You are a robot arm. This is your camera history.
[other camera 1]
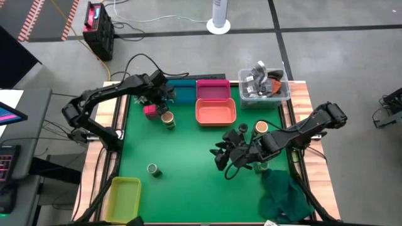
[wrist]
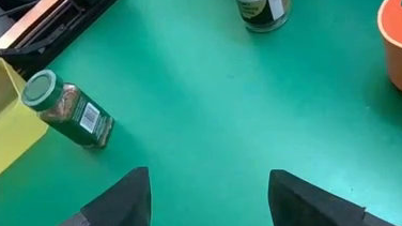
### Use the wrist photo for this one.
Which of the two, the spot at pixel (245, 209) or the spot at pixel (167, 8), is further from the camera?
the spot at pixel (167, 8)

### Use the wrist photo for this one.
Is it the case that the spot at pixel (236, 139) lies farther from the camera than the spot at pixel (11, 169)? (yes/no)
no

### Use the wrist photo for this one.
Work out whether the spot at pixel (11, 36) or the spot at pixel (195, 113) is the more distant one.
the spot at pixel (11, 36)

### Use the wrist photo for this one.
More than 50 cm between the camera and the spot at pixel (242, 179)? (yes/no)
no

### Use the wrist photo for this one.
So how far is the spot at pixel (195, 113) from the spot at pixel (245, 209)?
~12.6 cm

